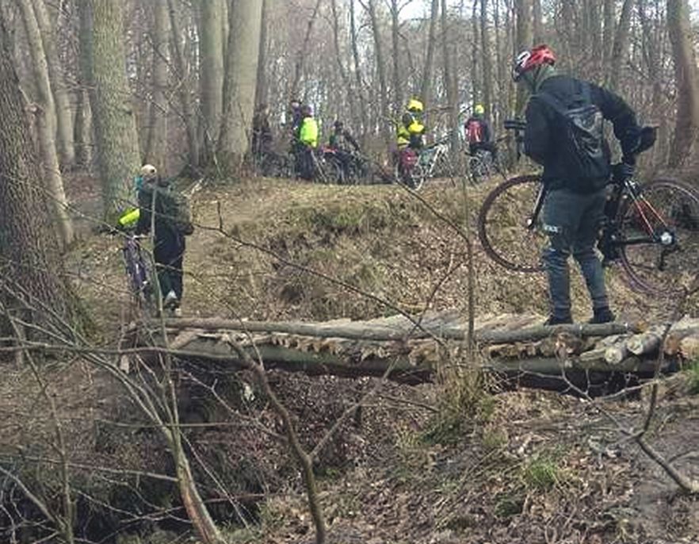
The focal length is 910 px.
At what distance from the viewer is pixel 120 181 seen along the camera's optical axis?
13.8m

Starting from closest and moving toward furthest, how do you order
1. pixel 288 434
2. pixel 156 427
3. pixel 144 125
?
pixel 288 434 → pixel 156 427 → pixel 144 125

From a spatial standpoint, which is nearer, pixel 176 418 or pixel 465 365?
pixel 176 418

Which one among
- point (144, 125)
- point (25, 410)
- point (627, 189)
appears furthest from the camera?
point (144, 125)

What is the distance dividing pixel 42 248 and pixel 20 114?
60.5 inches

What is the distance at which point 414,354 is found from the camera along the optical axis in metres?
6.42

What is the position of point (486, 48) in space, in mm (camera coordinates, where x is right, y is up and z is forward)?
(3669, 5987, 24375)

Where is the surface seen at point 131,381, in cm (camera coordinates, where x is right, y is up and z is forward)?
(-115, -58, 480)

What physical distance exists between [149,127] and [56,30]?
14.2 ft

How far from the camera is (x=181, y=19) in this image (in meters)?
31.3

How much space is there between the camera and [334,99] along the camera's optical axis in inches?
1583

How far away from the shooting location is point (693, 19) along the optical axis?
992 inches

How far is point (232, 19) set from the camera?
15938 mm

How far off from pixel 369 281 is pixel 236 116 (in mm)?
4156

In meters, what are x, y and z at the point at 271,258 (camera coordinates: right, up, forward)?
(-1.11, 0.20, 12.87)

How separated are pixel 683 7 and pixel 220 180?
8.12m

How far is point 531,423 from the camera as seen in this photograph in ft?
17.3

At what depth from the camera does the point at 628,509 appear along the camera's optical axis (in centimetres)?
404

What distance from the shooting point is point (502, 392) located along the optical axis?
19.3ft

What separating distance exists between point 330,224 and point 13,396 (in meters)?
5.96

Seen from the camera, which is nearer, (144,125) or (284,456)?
(284,456)

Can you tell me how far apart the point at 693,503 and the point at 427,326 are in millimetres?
2927

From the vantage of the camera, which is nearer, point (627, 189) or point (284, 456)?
point (627, 189)
